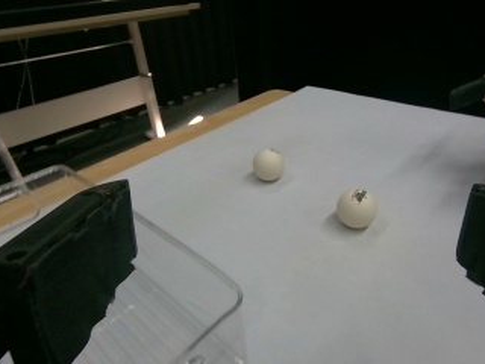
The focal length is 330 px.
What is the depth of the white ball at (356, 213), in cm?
32.2
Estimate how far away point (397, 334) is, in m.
0.24
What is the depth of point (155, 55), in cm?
224.6
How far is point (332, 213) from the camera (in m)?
0.36
